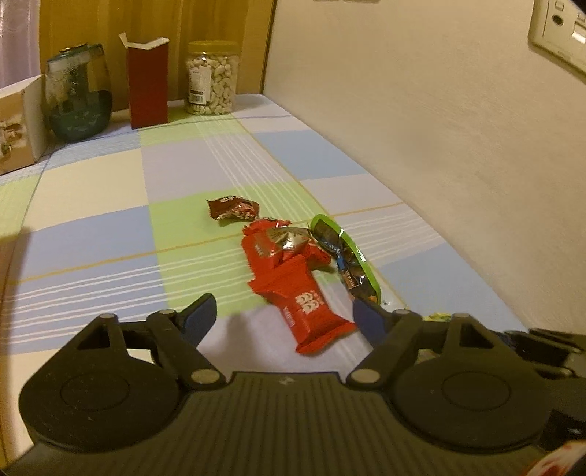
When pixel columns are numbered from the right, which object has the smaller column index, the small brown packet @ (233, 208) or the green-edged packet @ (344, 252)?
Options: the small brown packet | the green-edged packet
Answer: the green-edged packet
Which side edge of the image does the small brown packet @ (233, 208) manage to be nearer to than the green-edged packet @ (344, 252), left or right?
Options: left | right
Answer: left
